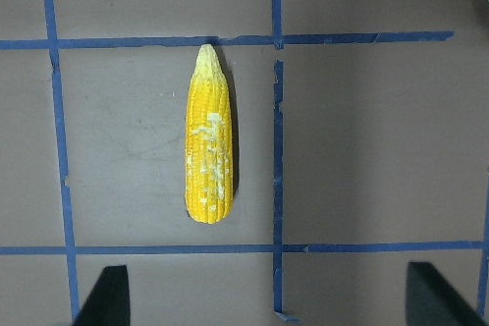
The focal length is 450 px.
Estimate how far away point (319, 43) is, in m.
0.480
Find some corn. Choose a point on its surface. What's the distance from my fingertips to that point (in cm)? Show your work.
Where the fingertips would meet: pixel (263, 274), depth ≈ 16.0 cm
Corn: pixel (209, 125), depth ≈ 45.4 cm
Ahead = object depth - fingertip depth = 45.4 - 16.0 = 29.4 cm
Right of the fingertips ≈ -3.2 cm
Down from the fingertips ≈ -4.2 cm
Straight-line distance = √(ahead² + right² + down²) = √(29.4² + (-3.2)² + (-4.2)²) = 29.9 cm
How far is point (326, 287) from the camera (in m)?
0.535
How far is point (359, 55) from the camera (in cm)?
48.2
